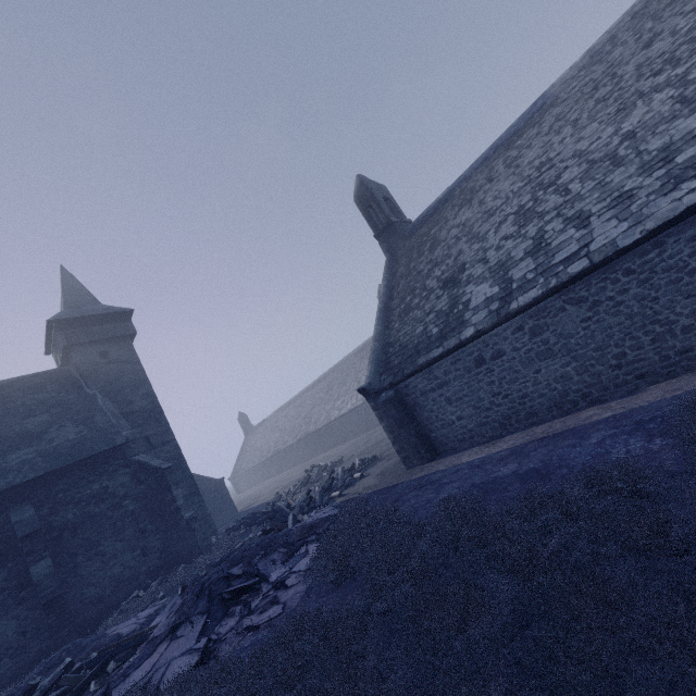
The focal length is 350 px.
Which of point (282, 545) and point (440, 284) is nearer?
point (282, 545)

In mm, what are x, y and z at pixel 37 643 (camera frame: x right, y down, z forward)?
(-11515, 10950, 12906)

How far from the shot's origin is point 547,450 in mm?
7246

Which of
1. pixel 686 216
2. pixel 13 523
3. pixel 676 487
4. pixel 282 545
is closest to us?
pixel 676 487

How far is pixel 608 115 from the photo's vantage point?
9.23 m

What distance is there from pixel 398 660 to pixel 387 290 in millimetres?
13212

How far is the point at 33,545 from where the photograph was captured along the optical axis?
13242mm

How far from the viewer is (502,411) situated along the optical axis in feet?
32.0

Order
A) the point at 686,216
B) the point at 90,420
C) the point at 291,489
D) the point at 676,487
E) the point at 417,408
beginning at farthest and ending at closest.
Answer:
the point at 291,489, the point at 90,420, the point at 417,408, the point at 686,216, the point at 676,487

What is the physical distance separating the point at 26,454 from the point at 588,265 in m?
22.2

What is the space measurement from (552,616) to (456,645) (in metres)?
0.92

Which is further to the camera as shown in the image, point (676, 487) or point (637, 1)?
point (637, 1)

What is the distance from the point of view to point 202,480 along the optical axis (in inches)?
1153

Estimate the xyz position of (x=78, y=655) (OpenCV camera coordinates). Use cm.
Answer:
(-844, 963, 1091)

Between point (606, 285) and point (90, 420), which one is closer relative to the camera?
point (606, 285)

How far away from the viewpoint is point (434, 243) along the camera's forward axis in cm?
1410

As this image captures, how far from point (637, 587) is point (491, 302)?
769 cm

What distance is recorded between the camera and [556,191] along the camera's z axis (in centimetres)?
953

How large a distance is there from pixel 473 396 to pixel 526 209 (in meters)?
5.72

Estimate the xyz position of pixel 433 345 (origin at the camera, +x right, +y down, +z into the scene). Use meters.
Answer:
(2.68, -0.09, 10.91)

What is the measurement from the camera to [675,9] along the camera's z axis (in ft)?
30.2

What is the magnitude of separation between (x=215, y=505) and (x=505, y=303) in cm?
2874

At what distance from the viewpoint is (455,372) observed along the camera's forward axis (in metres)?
10.4
